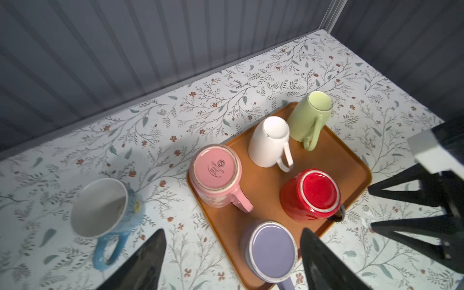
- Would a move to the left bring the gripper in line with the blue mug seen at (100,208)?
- Yes
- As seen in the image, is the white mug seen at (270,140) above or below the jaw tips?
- Above
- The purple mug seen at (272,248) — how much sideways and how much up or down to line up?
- Right: 2.4 inches, then down: 6.0 inches
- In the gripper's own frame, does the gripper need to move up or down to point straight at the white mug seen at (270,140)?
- Down
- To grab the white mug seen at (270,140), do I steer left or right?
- Right
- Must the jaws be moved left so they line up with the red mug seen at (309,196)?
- No
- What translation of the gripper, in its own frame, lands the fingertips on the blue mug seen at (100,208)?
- Left: 9.3 inches, then down: 5.5 inches, then forward: 6.0 inches
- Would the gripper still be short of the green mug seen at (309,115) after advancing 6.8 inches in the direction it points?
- Yes
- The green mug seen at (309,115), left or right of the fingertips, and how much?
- Right: 6.7 inches
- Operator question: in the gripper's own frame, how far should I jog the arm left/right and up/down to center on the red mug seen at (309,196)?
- Right: 5.3 inches, then down: 4.5 inches
